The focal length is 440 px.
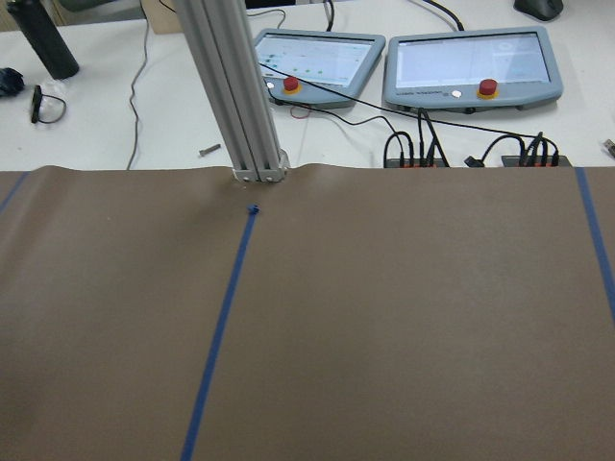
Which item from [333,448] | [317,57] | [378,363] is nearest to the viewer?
[333,448]

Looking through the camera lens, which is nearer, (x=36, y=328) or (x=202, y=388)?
(x=202, y=388)

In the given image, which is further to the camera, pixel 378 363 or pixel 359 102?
pixel 359 102

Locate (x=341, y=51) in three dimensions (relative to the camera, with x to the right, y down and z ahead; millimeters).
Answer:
(68, -368, 920)

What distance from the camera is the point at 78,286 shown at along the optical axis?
554mm

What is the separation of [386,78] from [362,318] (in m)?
0.542

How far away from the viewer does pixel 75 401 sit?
46.1cm

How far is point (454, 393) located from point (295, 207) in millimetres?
288

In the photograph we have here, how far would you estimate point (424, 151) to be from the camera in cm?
67.6

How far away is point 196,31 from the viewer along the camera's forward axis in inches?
17.60

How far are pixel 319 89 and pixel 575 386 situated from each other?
0.649 m

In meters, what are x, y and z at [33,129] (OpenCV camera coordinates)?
(-0.605, -0.220, 0.974)

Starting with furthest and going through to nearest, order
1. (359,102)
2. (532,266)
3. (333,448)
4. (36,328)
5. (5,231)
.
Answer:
(359,102)
(5,231)
(36,328)
(532,266)
(333,448)

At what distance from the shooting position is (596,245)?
48.0 centimetres

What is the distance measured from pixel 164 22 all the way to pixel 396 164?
766 millimetres

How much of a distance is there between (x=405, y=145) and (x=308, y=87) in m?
0.233

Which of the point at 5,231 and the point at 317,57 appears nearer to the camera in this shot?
the point at 5,231

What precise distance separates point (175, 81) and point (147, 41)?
0.226 metres

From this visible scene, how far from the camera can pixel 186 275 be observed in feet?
1.769

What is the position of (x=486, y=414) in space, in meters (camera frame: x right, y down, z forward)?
(0.158, 0.165, 0.394)

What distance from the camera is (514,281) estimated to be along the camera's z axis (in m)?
0.468

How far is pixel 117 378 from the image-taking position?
47.0 centimetres

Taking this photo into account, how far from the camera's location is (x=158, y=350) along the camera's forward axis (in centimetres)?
48.3
